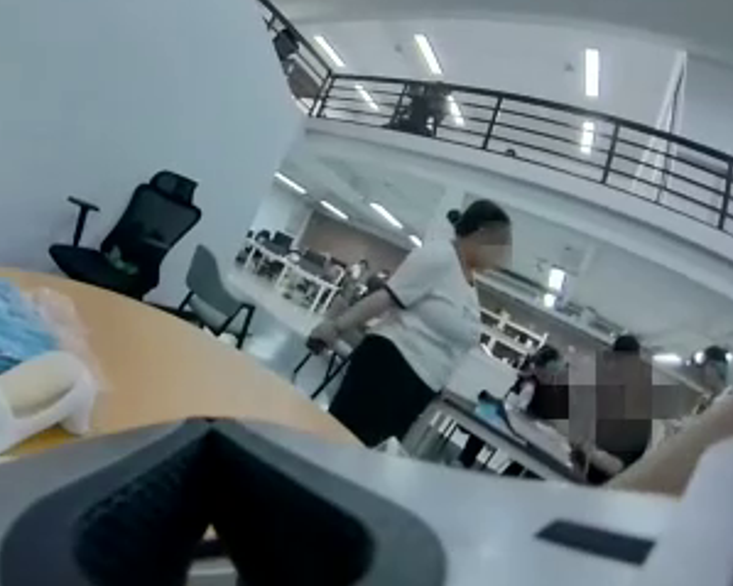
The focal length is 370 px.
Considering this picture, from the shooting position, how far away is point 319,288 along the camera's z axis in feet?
26.911

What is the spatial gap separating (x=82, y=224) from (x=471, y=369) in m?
2.175

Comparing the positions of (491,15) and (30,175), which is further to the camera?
(491,15)

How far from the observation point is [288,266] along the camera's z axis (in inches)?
322.38

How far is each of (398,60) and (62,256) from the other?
24.736ft

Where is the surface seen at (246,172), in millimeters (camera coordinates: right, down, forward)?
(-918, -965, 2754)

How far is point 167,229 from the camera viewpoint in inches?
75.22

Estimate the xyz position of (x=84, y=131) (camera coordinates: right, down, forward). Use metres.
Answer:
(-1.466, -0.879, 1.462)

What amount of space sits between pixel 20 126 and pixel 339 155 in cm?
393.3

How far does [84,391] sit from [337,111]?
5992mm

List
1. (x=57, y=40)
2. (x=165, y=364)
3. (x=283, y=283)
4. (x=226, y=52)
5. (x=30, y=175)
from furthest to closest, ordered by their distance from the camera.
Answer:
(x=283, y=283) > (x=226, y=52) > (x=30, y=175) > (x=57, y=40) > (x=165, y=364)

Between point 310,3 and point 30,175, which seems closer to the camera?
point 30,175

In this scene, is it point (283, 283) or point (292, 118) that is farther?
point (283, 283)

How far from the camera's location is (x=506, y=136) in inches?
182.32

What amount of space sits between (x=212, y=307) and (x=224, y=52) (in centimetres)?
170.7

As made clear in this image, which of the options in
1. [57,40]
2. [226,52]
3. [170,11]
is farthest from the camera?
[226,52]

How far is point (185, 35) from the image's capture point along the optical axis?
171.5cm

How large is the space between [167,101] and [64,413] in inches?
86.89

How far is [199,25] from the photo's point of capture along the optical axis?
1.766 meters

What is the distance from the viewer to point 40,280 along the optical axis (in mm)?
548

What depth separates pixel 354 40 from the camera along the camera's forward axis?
21.809 feet

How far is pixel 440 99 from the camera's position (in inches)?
188.23

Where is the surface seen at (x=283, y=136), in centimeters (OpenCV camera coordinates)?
(-64.9, -134.3, 295.0)
